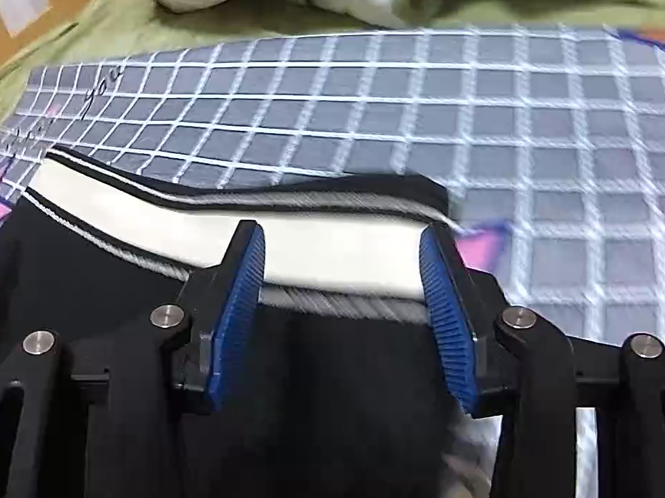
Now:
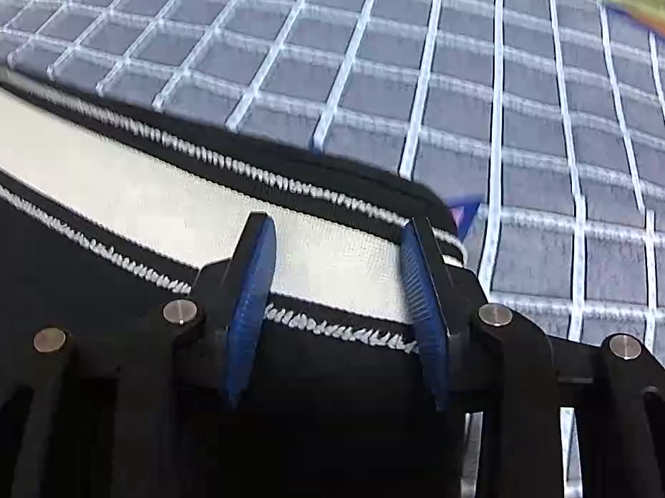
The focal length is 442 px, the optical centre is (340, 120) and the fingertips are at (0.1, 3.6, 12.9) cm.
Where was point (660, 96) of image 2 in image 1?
out of view
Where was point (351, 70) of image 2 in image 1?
[410, 147]
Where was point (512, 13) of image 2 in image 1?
[533, 64]
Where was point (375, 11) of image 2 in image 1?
[423, 92]
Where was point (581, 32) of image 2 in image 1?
[592, 65]
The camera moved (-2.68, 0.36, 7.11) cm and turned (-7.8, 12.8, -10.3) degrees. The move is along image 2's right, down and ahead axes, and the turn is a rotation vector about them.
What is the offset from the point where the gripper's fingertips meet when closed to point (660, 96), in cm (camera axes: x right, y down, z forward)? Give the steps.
Same point in image 1: out of view, so can't triangulate
Depth by eye: about 24.2 cm
Right of the camera: about 21.7 cm
Down from the camera: about -1.6 cm
Offset = (right, down, depth) - fingertips = (21.7, -1.6, 24.2) - (0.1, 3.6, 12.9) = (21.6, -5.2, 11.3) cm
Between the fingers? no
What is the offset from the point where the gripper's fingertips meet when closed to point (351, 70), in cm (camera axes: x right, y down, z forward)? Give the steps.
Same point in image 1: (410, 147)
Lens distortion: small
Without the rotation = (410, 147) rotated by (7.8, -12.8, 10.3) degrees = (311, 90)
Disparity in x = 311 - 351 = -40 px
Pixels from centre = 311 - 340 = -29 px
Depth = (focal length * move right - pixels from centre * move ahead) / disparity = (442 * (-2.68) - (-29) * 7.11) / (-40) = (-1184.56 - (-206.19)) / (-40) = -978.37 / (-40) = 24.5 cm
Right of the camera = (x - centre x) * depth / focal length = (351 - 340) * 24.5 / 442 = 0.6 cm
Down from the camera = (y - centre y) * depth / focal length = (70 - 120) * 24.5 / 442 = -2.8 cm
Offset = (right, down, depth) - fingertips = (0.6, -2.8, 24.5) - (0.1, 3.6, 12.9) = (0.5, -6.4, 11.6) cm
Between the fingers? no
